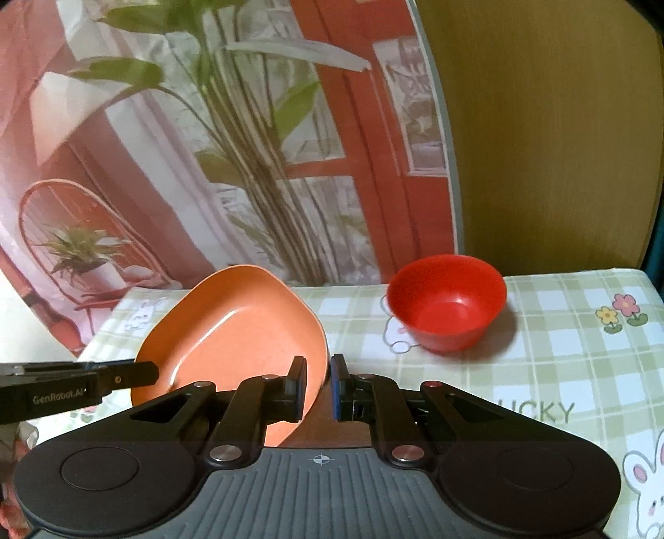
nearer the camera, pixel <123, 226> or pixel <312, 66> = pixel <312, 66>
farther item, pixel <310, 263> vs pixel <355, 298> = pixel <310, 263>
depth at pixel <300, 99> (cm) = 28.1
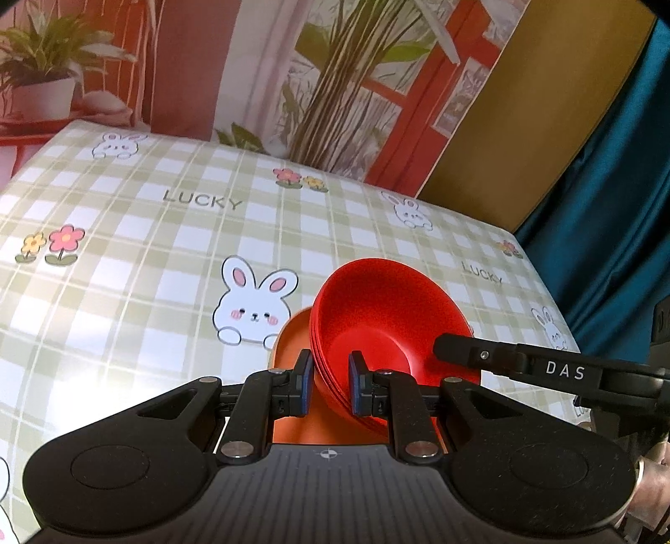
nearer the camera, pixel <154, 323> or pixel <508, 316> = pixel <154, 323>
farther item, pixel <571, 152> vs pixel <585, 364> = pixel <571, 152>
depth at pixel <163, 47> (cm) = 29.9
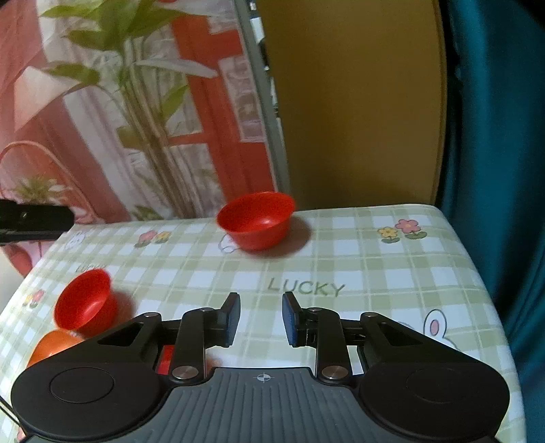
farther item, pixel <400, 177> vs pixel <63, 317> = pixel <400, 177>
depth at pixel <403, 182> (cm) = 41.8
